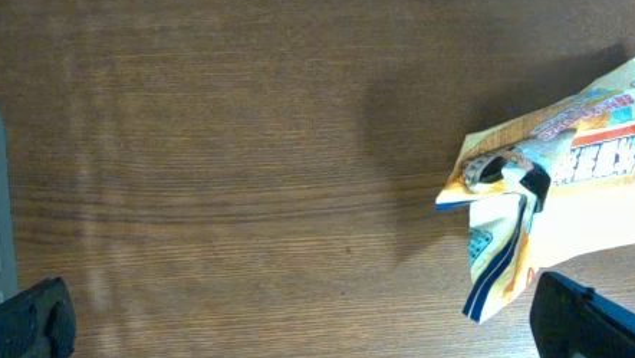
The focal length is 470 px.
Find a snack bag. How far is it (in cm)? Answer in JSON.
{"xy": [561, 176], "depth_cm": 28.7}
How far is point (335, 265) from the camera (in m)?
0.321
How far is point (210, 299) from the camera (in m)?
0.311
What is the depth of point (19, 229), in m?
0.306
